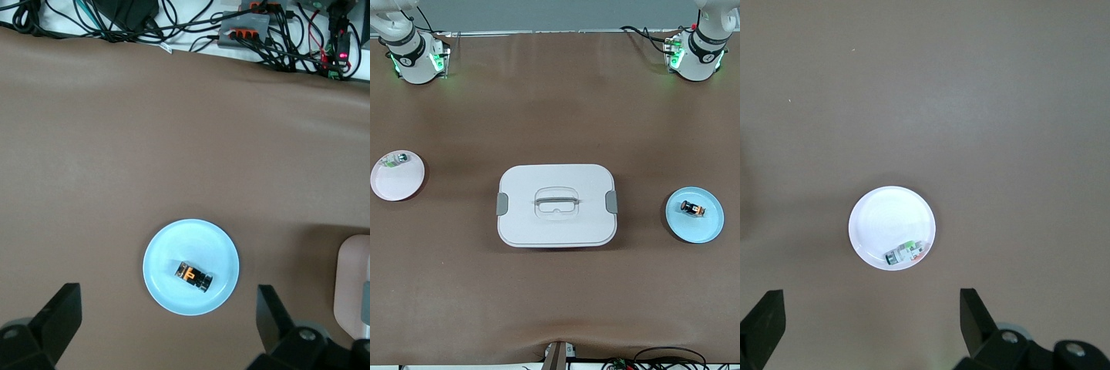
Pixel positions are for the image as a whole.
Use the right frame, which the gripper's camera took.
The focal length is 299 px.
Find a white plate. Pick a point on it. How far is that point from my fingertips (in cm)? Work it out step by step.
Where the fingertips would meet: at (872, 294), depth ≈ 16.4 cm
White plate: at (882, 220), depth ≈ 64.2 cm
Forward = object depth - fingertip depth = 64.2 - 16.4 = 47.8 cm
Right of the fingertips ≈ -0.8 cm
Down from the fingertips ≈ 1.3 cm
Total distance = sqrt(forward^2 + right^2 + down^2) = sqrt(47.8^2 + (-0.8)^2 + 1.3^2) = 47.8 cm
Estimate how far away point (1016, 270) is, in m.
0.66
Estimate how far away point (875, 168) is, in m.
0.63
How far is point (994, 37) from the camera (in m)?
0.59
